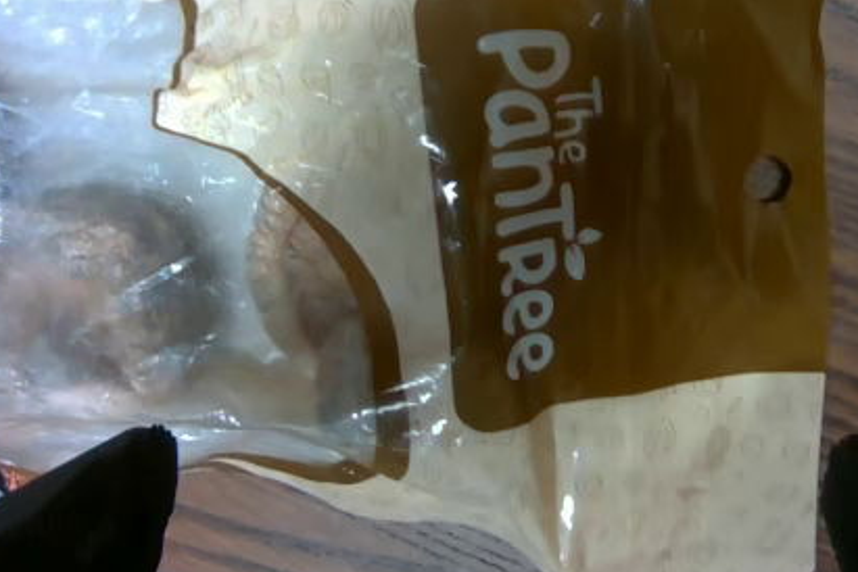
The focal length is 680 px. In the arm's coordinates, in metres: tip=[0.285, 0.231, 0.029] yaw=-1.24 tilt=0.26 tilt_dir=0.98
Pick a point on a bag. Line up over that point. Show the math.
Bag: at (460, 203)
Where the gripper would land: (515, 422)
Error right in the picture: about -0.008 m
Error up in the picture: about 0.035 m
Picture right, in the arm's axes = (cos(yaw), sin(yaw)) = (cos(-1.24), sin(-1.24)) = (0.325, -0.946)
Picture up, in the arm's axes = (-sin(yaw), cos(yaw)) = (0.946, 0.325)
Move = error right * picture right + error up * picture up = -0.008 * (0.325, -0.946) + 0.035 * (0.946, 0.325) = (0.031, 0.019) m
Target = tip + move = (0.285, 0.231) + (0.031, 0.019) = (0.316, 0.250) m
Distance to move = sqrt(0.031^2 + 0.019^2) = 0.036 m
Lined up before moving (within 0.02 m)? 0.036 >= 0.02, so no
